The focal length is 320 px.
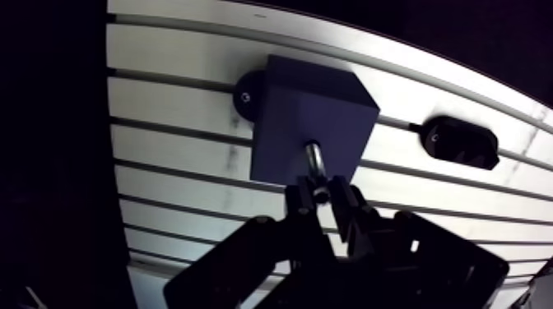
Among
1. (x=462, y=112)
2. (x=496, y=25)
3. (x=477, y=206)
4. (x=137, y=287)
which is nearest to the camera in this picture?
(x=496, y=25)

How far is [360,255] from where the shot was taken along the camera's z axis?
12.1 cm

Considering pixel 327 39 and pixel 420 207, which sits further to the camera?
pixel 420 207

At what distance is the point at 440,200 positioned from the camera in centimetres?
33.3

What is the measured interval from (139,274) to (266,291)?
18.4 cm

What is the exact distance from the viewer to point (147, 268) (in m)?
0.41

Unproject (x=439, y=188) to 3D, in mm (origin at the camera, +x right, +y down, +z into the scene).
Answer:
(201, 36, 323)

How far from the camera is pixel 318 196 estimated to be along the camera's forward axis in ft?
0.56

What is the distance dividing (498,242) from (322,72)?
42.1 cm

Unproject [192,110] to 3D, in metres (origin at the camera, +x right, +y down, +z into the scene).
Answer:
(-0.065, -0.042, 0.276)

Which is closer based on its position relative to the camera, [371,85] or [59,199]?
[371,85]

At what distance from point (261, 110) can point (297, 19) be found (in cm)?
8.7

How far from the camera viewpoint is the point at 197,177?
0.32m

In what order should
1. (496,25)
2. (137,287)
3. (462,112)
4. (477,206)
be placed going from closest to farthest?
(496,25) < (462,112) < (477,206) < (137,287)

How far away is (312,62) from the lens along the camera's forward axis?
24.9cm

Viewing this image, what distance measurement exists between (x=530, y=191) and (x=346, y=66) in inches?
13.37

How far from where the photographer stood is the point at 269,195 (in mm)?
330

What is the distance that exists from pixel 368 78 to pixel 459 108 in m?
0.11

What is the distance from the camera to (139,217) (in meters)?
0.35

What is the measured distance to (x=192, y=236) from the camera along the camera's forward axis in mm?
369

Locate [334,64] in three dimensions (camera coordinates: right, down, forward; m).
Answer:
(0.058, -0.077, 0.250)

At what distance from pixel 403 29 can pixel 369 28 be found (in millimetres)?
31
